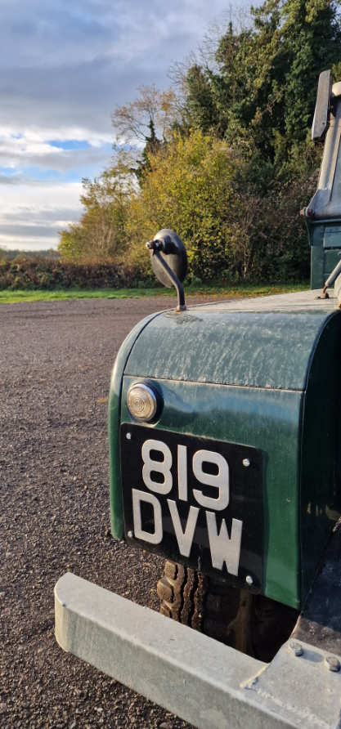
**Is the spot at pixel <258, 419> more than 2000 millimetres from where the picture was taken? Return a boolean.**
False

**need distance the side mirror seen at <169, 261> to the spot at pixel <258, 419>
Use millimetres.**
About 422 millimetres.

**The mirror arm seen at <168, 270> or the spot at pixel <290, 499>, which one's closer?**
Going with the spot at pixel <290, 499>.

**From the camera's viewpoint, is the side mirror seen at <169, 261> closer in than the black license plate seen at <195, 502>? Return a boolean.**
False

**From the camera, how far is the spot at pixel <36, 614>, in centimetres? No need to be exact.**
I'd say 151 centimetres.

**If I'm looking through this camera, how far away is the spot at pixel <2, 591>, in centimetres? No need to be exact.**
Looks like 158 centimetres.

